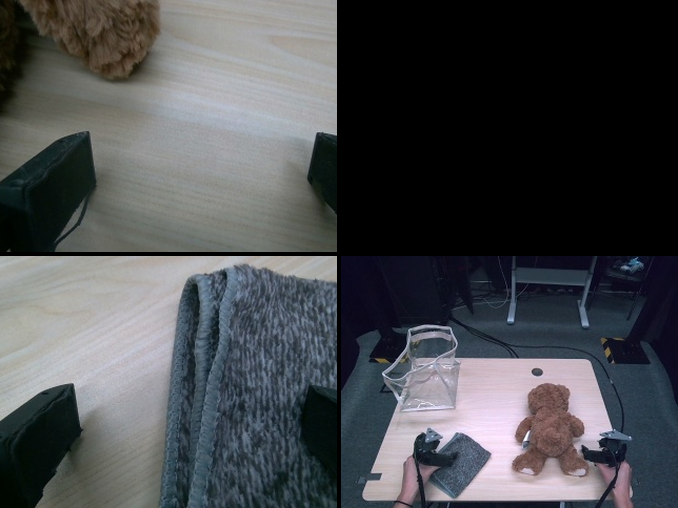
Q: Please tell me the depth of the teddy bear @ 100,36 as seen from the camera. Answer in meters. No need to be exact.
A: 0.10
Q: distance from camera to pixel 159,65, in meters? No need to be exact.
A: 0.13
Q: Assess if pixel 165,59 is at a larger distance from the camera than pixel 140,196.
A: Yep
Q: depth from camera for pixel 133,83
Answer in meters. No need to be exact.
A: 0.12
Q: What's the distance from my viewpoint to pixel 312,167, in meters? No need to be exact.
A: 0.08
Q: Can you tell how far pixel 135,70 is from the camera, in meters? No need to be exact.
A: 0.13
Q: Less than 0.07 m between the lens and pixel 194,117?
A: Nope
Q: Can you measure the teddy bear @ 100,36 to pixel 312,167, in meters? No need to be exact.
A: 0.10
